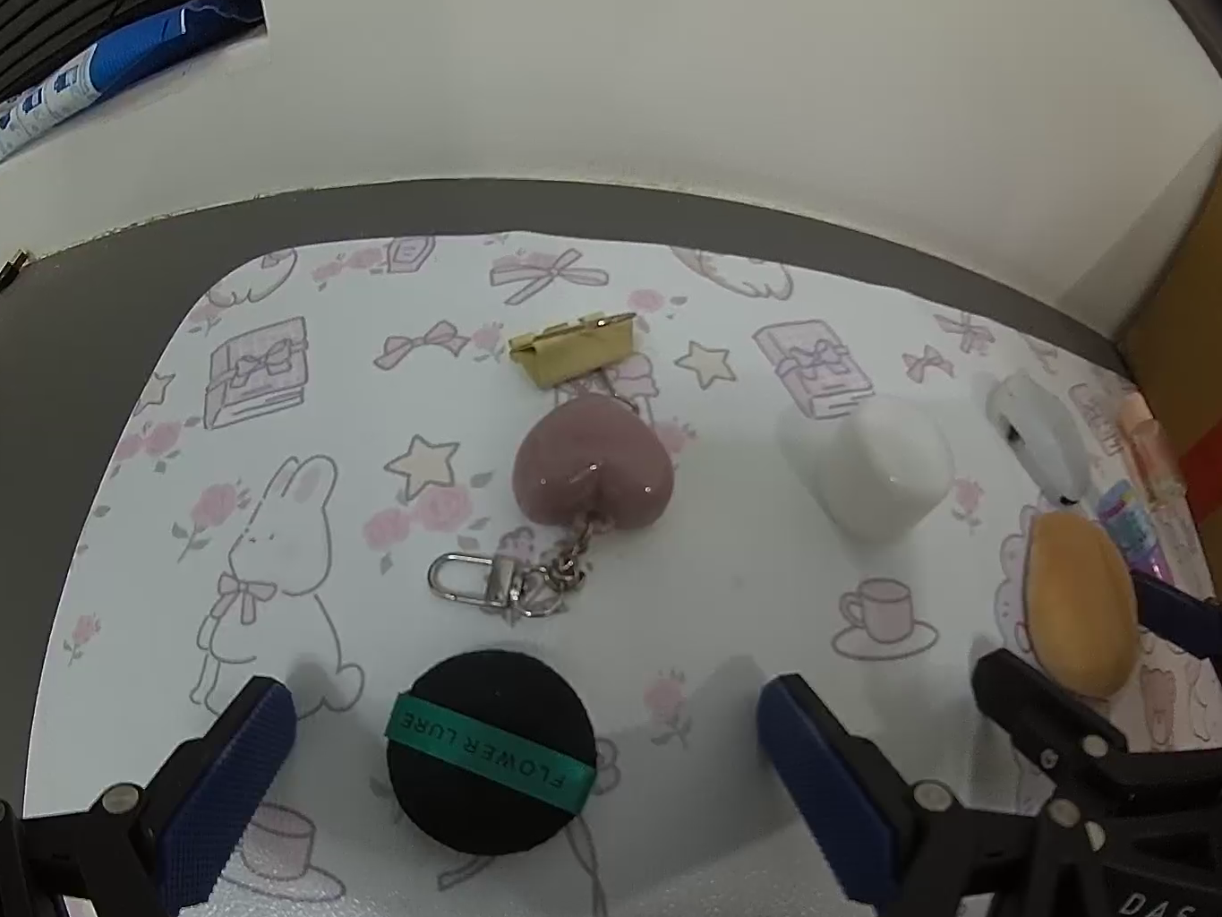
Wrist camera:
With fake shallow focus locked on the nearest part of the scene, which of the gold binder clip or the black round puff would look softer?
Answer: the gold binder clip
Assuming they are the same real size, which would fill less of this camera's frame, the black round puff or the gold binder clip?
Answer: the gold binder clip
